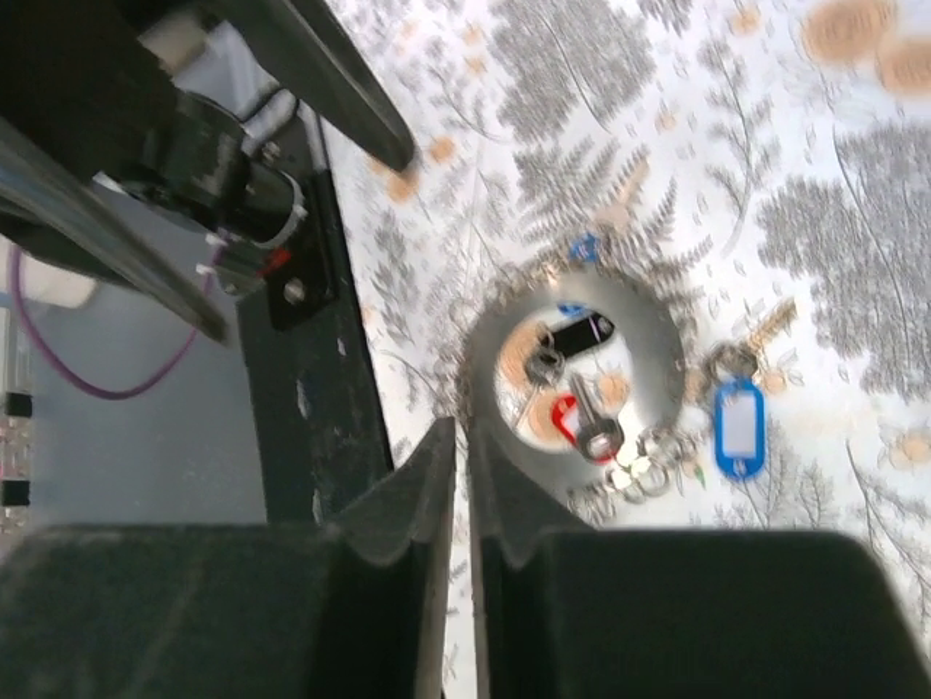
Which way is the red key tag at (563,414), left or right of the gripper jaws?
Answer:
right
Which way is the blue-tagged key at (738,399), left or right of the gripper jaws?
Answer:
right
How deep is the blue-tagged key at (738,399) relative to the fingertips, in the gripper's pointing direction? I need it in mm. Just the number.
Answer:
84
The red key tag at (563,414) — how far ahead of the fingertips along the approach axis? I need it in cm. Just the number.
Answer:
10.5
